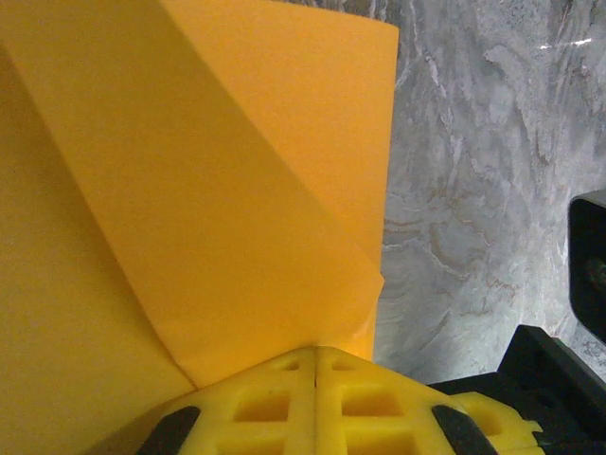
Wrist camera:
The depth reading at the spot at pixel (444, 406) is 62 millimetres.
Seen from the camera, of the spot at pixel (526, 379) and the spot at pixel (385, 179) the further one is the spot at pixel (526, 379).
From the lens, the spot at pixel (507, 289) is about 213 millimetres away.
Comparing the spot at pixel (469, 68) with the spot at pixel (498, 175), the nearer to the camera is the spot at pixel (469, 68).
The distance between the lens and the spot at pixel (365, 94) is 83 millimetres.
